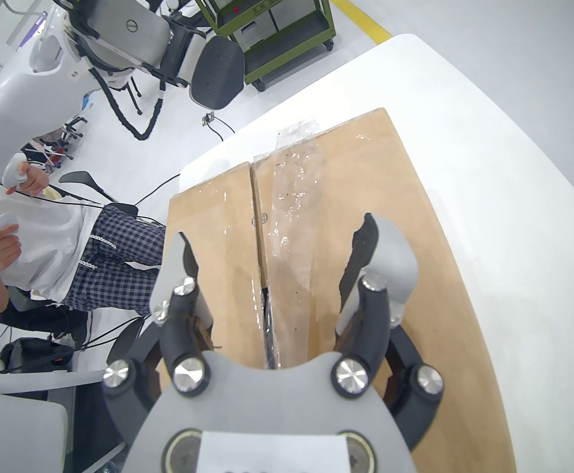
[request] How far off is pixel (x=343, y=169) from whoever took this picture? Reply in plain English.
[reply] In camera coordinates, pixel (x=343, y=169) has a depth of 162 mm.
[request] For this image, determine the depth of pixel (x=91, y=132). Reply in plain English.
[reply] Along the camera's viewing axis, pixel (x=91, y=132) is 2599 mm out.
[request] Who is nearer to the camera, pixel (x=467, y=317) or pixel (x=238, y=224)? Reply in plain English.
[reply] Of pixel (x=467, y=317) and pixel (x=238, y=224), the one in front from the camera's view is pixel (x=467, y=317).
[request] Please compare pixel (x=268, y=260) and pixel (x=371, y=90) and say which is nearer to the camera. Reply in plain English.
[reply] Measured from the camera, the closer of pixel (x=268, y=260) and pixel (x=371, y=90) is pixel (x=268, y=260).
[request] Depth reading at pixel (x=122, y=375)? Reply in plain English.
[reply] The picture puts pixel (x=122, y=375) at a depth of 64 mm.
[request] How far is pixel (x=467, y=317) to pixel (x=122, y=375)? Reply in plain English.
[reply] The 3D distance between pixel (x=467, y=317) and pixel (x=122, y=375) comes to 149 mm.
